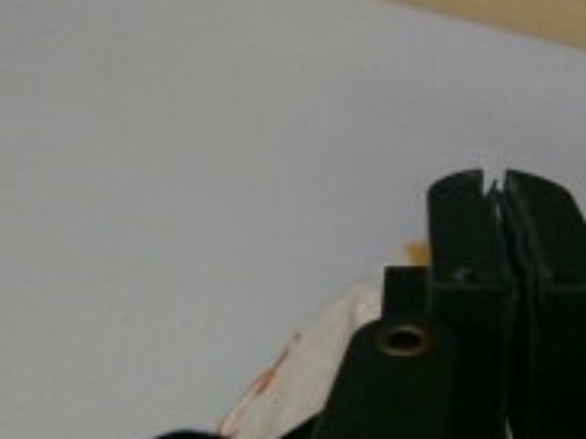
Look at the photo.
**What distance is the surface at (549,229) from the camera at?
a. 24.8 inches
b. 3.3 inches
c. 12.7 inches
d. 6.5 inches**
b

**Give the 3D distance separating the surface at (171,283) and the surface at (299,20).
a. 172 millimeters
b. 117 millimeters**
b

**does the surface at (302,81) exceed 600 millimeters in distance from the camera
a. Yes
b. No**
b

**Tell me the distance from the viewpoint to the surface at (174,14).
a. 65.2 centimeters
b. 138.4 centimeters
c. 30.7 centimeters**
c

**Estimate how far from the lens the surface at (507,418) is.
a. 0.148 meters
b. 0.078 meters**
b

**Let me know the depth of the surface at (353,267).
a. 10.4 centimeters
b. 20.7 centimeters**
b

